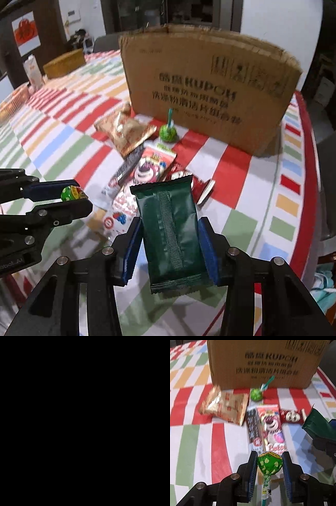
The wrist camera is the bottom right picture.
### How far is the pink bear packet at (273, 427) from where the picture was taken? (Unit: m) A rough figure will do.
0.19 m

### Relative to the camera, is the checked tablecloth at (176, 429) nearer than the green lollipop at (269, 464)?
Nope

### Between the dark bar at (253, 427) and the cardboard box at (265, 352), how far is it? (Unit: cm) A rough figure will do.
14 cm

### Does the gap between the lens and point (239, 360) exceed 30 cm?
Nope

